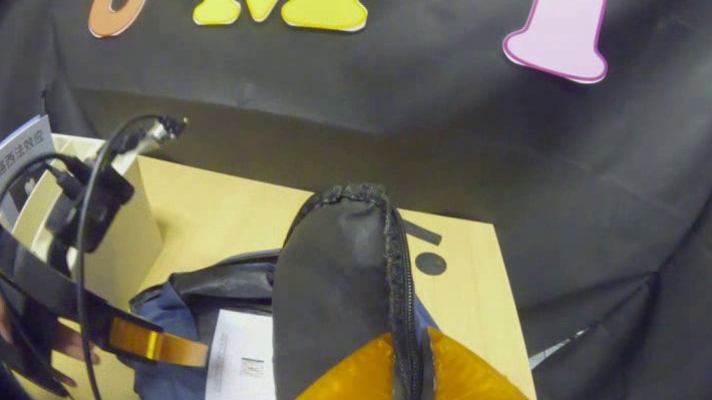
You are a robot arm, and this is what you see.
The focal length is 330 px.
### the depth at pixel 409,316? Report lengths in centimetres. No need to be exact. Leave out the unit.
13

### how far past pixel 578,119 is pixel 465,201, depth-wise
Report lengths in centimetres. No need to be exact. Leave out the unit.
17

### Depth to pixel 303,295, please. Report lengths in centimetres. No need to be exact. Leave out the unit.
16

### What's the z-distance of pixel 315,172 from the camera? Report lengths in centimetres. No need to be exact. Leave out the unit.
64

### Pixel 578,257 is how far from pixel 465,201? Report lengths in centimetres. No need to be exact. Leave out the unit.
29

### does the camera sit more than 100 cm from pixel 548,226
no

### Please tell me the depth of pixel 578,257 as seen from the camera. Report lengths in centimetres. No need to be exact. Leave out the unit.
57

